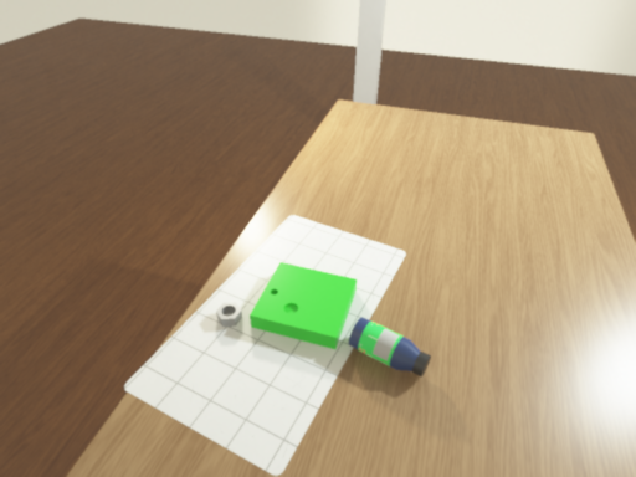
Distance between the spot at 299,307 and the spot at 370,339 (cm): 12
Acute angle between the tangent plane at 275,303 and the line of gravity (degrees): 90
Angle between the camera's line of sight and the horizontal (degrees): 39
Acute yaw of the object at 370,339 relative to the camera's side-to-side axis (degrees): 33
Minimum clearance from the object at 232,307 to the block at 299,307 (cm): 2
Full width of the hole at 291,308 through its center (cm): 2
